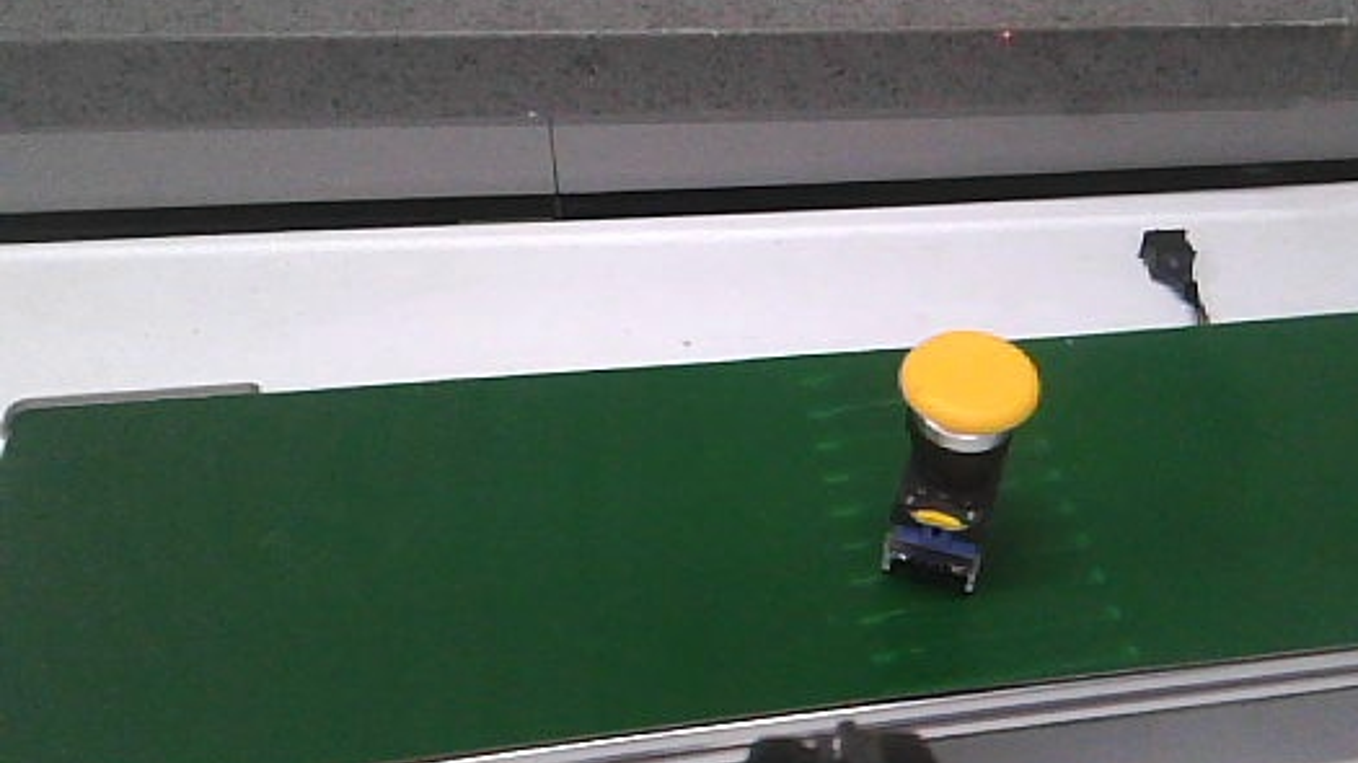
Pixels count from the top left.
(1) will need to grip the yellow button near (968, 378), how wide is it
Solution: ~3.7 cm
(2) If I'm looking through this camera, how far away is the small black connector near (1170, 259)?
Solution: ~60.0 cm
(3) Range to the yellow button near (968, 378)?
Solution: ~34.0 cm
